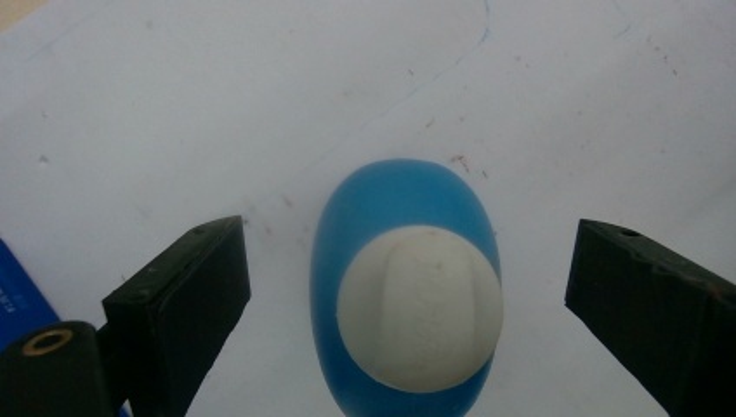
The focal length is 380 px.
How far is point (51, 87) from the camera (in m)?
0.265
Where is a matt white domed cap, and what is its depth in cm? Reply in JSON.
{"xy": [420, 303], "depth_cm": 6.4}
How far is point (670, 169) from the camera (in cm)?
26.5
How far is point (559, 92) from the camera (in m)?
0.266
